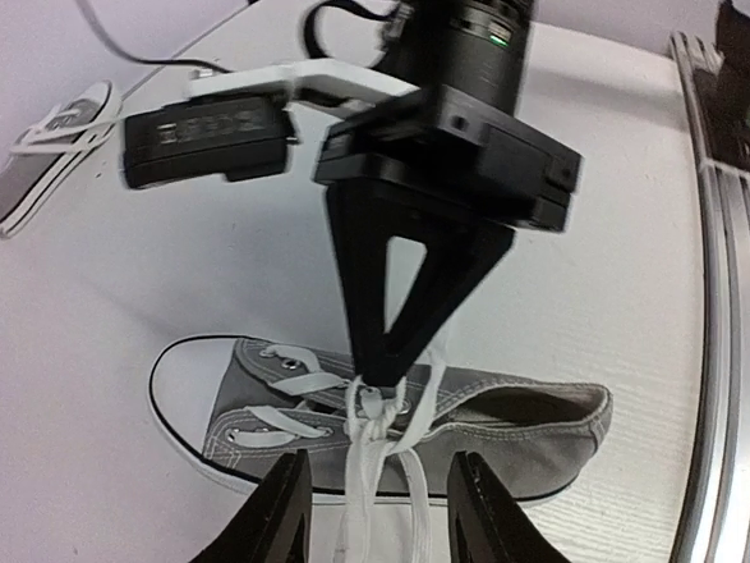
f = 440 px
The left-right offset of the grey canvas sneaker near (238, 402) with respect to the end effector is 77 millimetres left.
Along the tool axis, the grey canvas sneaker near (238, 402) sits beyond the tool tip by 90 millimetres.
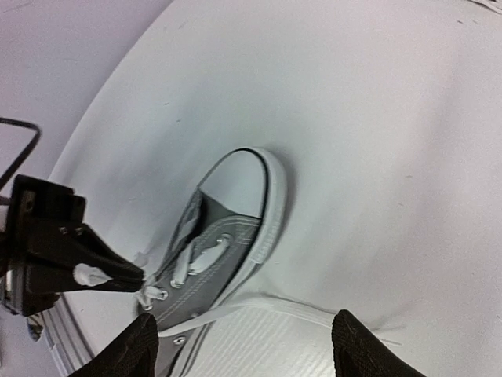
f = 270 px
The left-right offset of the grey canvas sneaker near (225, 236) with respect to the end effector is 16 millimetres left.
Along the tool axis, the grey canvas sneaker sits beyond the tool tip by 98 millimetres.
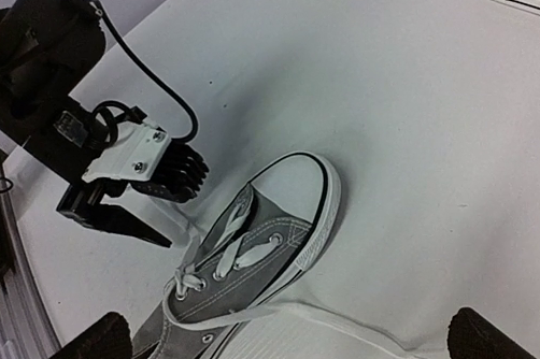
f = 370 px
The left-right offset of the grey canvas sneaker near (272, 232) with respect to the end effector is 15 millimetres left.
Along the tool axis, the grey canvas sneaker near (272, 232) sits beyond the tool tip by 150 millimetres.
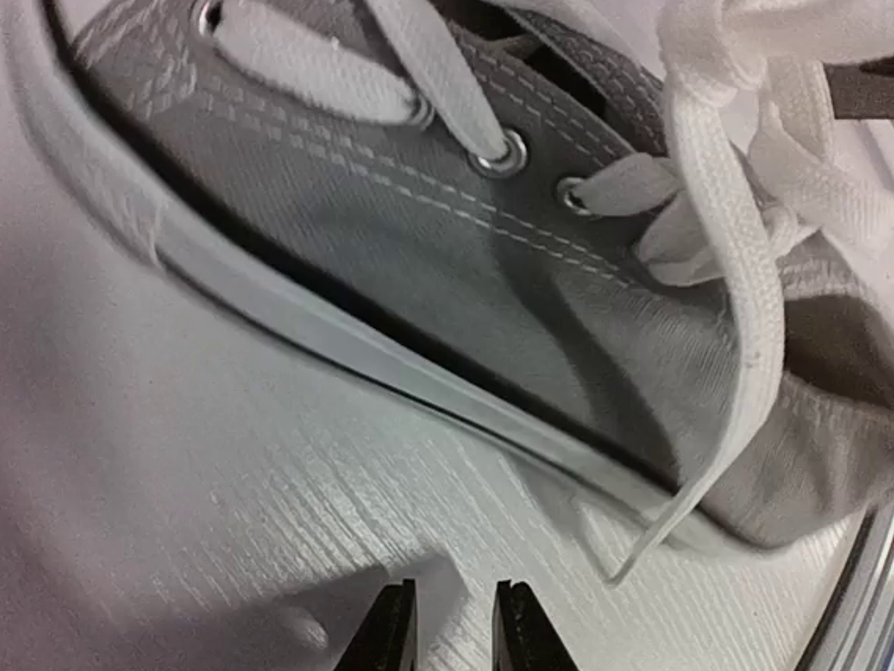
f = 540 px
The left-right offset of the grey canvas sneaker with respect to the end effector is 9 millimetres left.
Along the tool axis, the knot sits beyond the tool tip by 6 millimetres.
